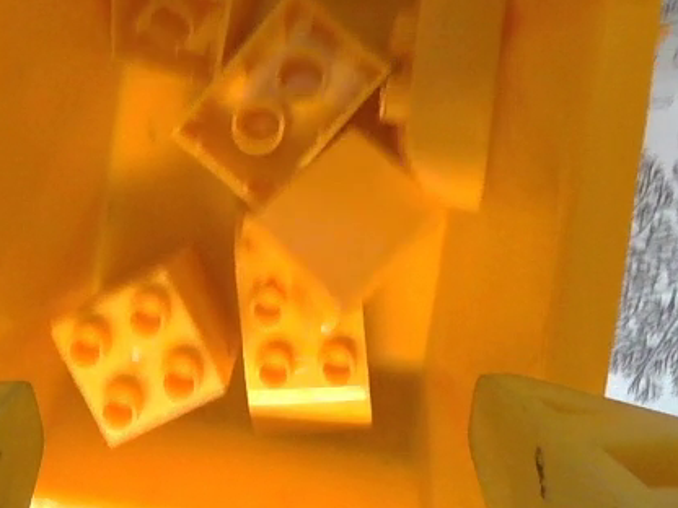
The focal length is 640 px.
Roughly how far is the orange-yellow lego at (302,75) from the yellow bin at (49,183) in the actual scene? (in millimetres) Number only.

66

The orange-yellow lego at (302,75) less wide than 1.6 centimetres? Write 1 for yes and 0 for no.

0

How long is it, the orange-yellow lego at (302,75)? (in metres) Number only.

0.048

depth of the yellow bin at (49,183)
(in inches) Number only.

5.7

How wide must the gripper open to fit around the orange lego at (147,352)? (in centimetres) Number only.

3.7

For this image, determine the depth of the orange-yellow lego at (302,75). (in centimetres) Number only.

15.8

